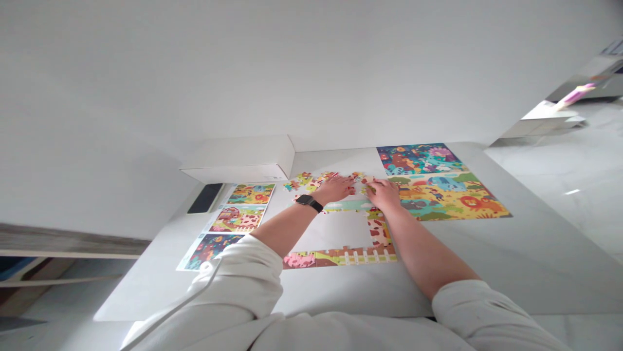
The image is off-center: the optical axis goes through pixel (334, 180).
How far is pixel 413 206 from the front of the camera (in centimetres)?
50.1

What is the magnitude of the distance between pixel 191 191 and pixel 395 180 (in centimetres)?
80.7

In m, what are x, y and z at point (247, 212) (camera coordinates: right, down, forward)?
(-0.304, 0.149, 0.532)

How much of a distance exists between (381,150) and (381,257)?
56.6cm

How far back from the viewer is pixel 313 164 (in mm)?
680

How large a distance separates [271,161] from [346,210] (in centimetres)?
42.2

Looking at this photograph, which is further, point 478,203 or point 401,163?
point 401,163

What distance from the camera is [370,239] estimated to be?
1.426 feet

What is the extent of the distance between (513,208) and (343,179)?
0.55 metres

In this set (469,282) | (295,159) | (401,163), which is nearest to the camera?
(469,282)

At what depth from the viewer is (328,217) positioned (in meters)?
0.49

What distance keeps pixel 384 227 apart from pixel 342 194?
0.18 metres

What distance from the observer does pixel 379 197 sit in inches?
18.46

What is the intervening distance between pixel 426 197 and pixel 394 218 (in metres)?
0.19

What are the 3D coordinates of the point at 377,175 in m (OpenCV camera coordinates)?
(0.172, -0.026, 0.610)

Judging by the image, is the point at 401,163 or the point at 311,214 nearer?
the point at 311,214

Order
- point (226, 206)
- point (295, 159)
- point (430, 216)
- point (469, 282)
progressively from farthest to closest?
point (295, 159), point (226, 206), point (430, 216), point (469, 282)

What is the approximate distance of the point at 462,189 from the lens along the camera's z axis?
54.1 cm

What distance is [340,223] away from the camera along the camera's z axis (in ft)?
1.55

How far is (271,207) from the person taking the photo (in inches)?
21.24

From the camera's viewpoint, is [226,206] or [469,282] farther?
[226,206]

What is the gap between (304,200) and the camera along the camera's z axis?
397 millimetres

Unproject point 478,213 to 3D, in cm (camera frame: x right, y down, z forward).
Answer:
(45.0, 13.6, 47.8)
